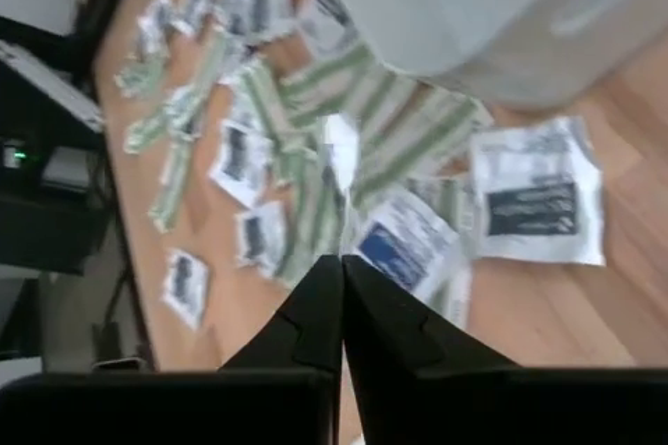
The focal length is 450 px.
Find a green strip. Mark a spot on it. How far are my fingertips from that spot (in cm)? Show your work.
Where the fingertips would meet: pixel (347, 272), depth ≈ 10.9 cm
Green strip: pixel (398, 168), depth ≈ 22.6 cm
Ahead = object depth - fingertip depth = 22.6 - 10.9 = 11.7 cm
Right of the fingertips ≈ 3.7 cm
Down from the fingertips ≈ -3.2 cm
Distance = sqrt(ahead^2 + right^2 + down^2) = sqrt(11.7^2 + 3.7^2 + (-3.2)^2) = 12.7 cm
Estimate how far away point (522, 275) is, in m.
0.179
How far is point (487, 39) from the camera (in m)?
0.115
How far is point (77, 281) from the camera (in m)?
2.834
